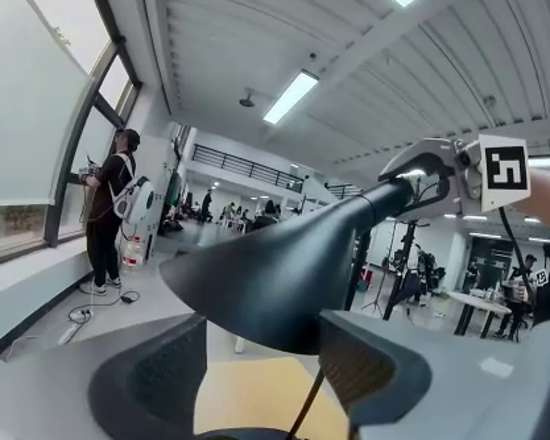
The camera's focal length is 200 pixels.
In terms of distance from the camera, by what margin does the spot at (304, 149) exceed the spot at (92, 181)? Answer: 3.0m
What's the distance from my viewpoint to the spot at (232, 92)? Answer: 2.7m
Which is more close to camera, the spot at (132, 215) or the spot at (425, 208)? Answer: the spot at (425, 208)
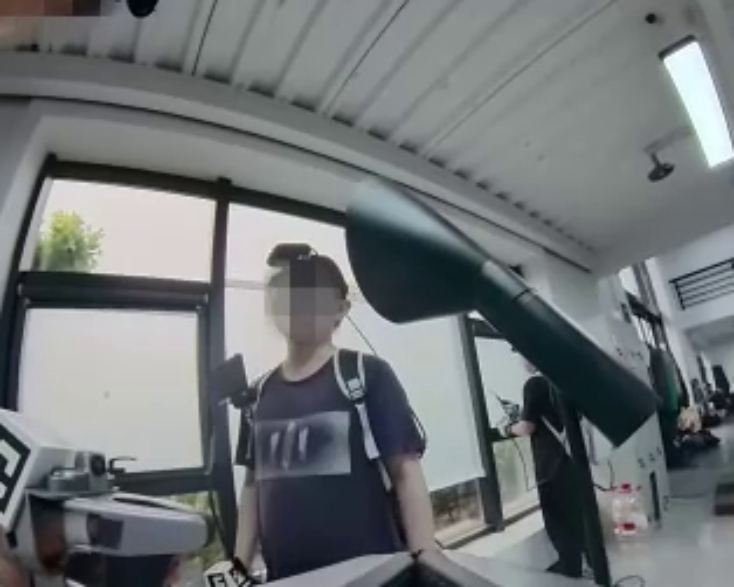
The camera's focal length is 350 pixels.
What's the distance from my viewpoint to the spot at (648, 464)? Answer: 2.0m
Which is more close to camera, the spot at (679, 487) or the spot at (253, 293)? Answer: the spot at (253, 293)
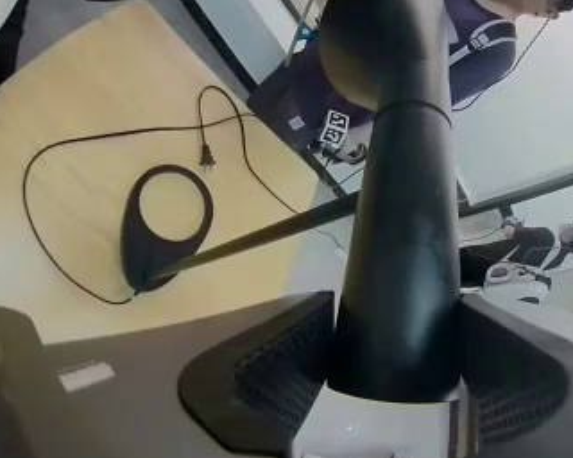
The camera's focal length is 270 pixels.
What's the distance from my viewpoint to the spot at (233, 135)? Answer: 0.6m
Which is more close to camera, the spot at (425, 312) or the spot at (260, 185)? Answer: the spot at (425, 312)
